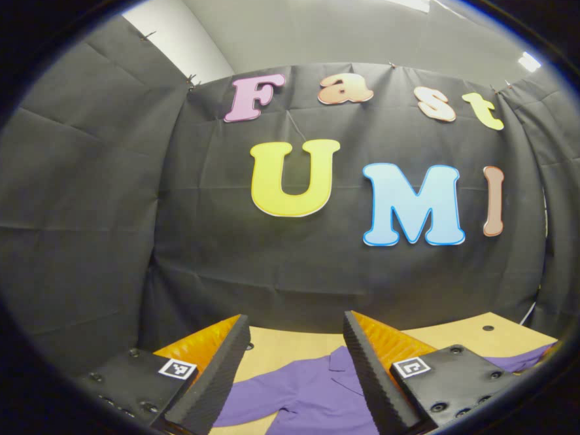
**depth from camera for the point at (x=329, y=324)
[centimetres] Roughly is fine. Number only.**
64

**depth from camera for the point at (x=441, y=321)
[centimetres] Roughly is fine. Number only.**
56

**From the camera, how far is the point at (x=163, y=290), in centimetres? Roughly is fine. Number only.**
85

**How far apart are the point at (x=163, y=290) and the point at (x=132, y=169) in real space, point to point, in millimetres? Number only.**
686

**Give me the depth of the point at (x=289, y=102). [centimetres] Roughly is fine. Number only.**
86

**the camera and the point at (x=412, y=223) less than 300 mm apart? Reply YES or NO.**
NO

